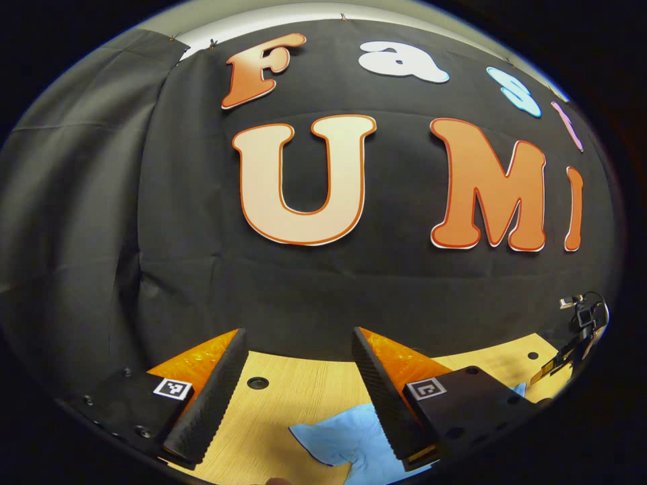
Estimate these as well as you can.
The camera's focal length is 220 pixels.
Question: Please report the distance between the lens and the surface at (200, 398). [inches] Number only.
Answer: 2.2

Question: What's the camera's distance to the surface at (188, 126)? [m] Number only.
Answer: 0.442

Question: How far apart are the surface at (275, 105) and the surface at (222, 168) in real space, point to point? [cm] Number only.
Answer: 24.0

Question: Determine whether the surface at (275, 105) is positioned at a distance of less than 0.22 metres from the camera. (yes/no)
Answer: no

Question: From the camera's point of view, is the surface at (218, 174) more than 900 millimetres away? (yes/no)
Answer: no

